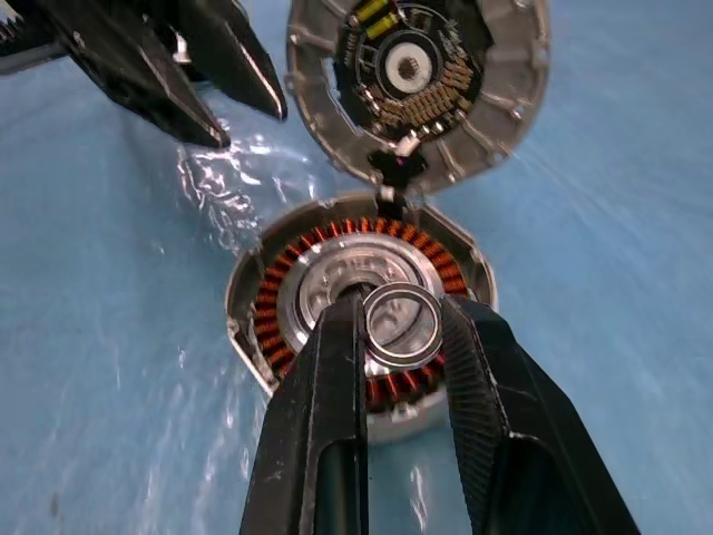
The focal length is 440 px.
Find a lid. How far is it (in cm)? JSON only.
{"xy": [435, 78], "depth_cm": 15.1}
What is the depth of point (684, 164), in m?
0.200
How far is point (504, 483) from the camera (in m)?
0.065
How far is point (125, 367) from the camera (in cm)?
16.2
